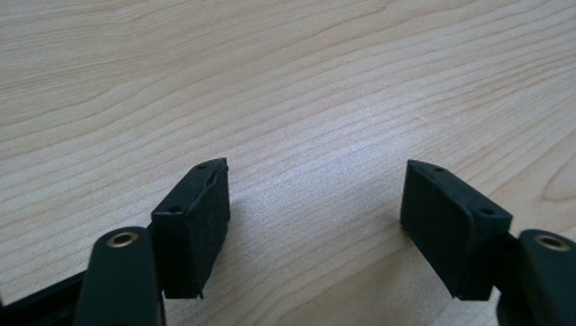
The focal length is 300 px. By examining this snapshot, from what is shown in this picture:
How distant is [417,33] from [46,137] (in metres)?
0.188

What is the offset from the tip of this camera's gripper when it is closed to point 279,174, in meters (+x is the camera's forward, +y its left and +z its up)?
(0.003, 0.013, 0.003)

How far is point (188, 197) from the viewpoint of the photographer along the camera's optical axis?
6.9 centimetres

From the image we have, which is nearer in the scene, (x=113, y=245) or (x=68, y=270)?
(x=113, y=245)

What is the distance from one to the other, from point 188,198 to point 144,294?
24 millimetres

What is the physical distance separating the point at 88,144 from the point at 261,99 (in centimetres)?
7.5

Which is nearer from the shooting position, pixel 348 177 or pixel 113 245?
pixel 113 245

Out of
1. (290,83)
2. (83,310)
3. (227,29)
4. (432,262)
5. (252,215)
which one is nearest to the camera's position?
(83,310)

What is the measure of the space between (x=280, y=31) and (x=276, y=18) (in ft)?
0.040

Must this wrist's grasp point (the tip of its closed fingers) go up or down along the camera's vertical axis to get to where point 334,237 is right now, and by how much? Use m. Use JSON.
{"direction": "down", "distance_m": 0.018}

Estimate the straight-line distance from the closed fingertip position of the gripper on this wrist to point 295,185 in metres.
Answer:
0.007

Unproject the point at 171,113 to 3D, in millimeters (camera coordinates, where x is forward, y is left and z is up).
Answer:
(131, 52, 22)

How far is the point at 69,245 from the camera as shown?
10.1 cm

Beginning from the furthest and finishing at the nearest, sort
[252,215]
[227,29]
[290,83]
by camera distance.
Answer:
[227,29] → [290,83] → [252,215]

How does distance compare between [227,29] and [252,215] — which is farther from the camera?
[227,29]

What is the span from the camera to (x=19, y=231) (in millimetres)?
103

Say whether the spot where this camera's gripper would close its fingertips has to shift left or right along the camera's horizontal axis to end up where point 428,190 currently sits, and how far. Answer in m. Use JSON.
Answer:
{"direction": "right", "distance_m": 0.029}

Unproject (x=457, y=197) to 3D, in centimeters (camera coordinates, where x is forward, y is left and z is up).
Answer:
(7.1, -4.1, -0.8)

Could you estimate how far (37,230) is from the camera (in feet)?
0.338

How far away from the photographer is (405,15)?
17.1 cm

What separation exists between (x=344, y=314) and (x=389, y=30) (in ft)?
0.480

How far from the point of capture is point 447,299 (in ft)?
0.309

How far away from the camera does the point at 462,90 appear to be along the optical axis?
14.1 cm

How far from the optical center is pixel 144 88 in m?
0.138

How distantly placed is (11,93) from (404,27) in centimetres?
20.0

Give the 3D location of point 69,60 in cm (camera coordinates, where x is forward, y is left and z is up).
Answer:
(14.7, 11.0, 5.2)

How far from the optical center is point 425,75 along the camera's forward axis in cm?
14.6
